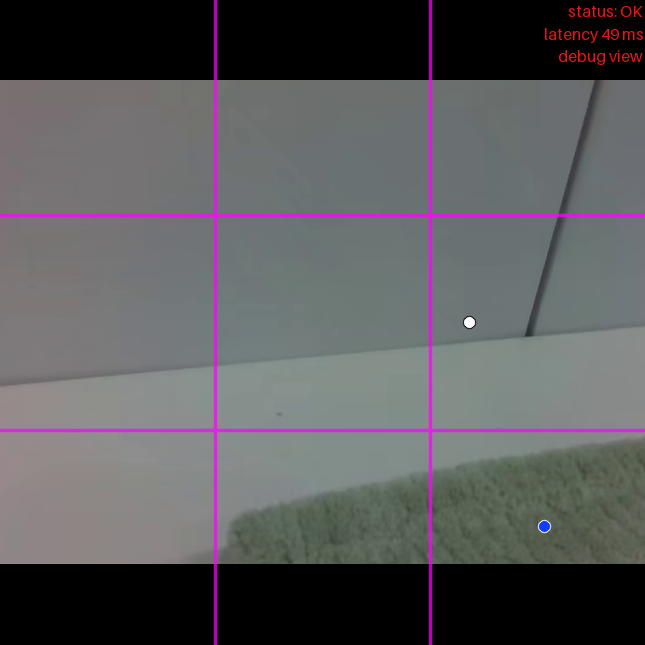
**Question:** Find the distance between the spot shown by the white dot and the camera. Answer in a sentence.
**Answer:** In this image, the depth of the spot shown by the white dot is roughly 37.8 cm.

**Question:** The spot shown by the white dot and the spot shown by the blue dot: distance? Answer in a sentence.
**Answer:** The distance from the spot shown by the white dot to the spot shown by the blue dot is 14.7 cm.

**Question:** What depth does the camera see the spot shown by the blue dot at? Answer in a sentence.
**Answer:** The spot shown by the blue dot has a depth from the camera of 24.8 cm.

